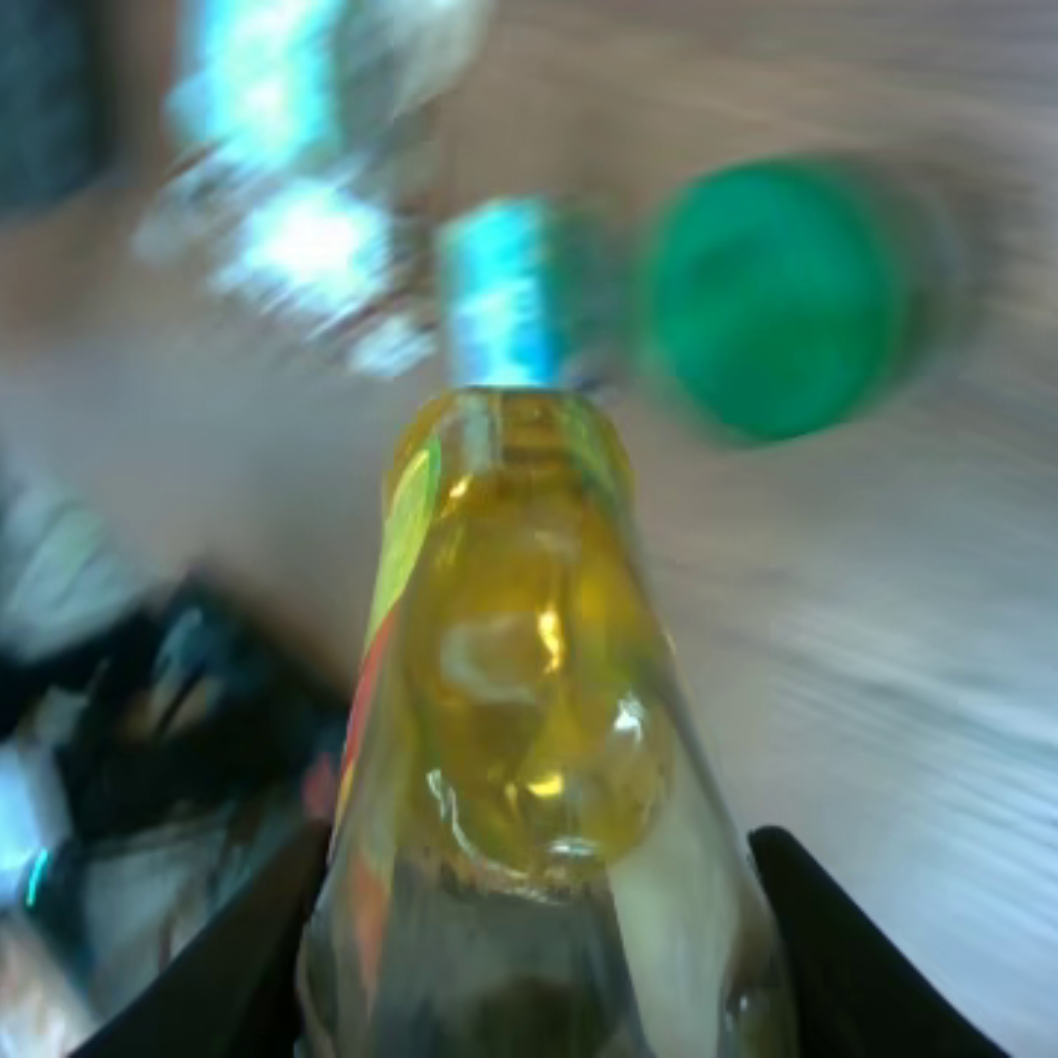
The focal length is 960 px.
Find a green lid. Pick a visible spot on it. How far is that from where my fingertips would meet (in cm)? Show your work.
Where the fingertips would meet: at (571, 874), depth: about 9.5 cm
Green lid: at (780, 283), depth: about 21.1 cm
Forward = object depth - fingertip depth = 21.1 - 9.5 = 11.6 cm
Right of the fingertips: about 4.6 cm
Down from the fingertips: about -8.8 cm
Straight-line distance = sqrt(forward^2 + right^2 + down^2) = sqrt(11.6^2 + 4.6^2 + (-8.8)^2) = 15.3 cm
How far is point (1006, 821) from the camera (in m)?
0.305
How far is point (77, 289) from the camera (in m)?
0.677
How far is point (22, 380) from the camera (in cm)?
80.4
